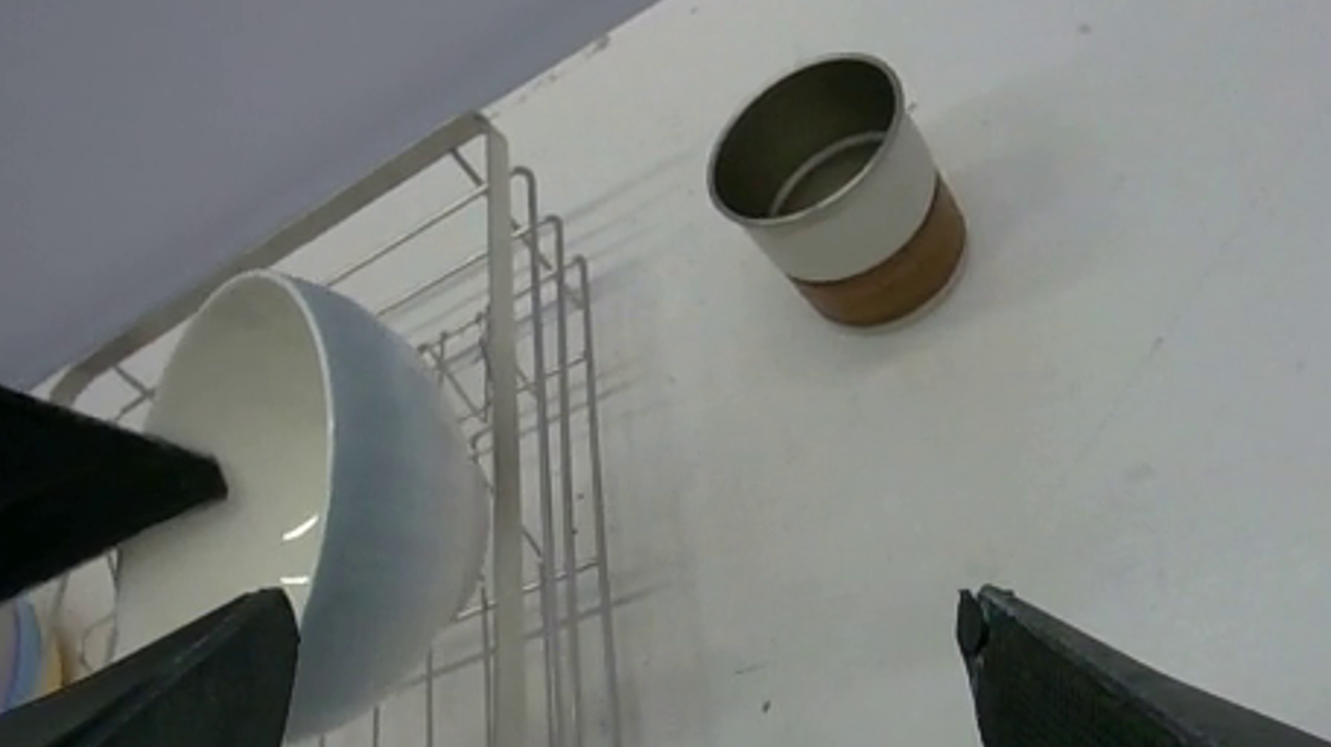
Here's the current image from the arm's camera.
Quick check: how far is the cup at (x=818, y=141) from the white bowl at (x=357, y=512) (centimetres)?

roughly 28.5 cm

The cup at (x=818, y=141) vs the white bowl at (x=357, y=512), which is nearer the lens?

the white bowl

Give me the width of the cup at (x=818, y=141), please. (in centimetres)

roughly 6.9 cm

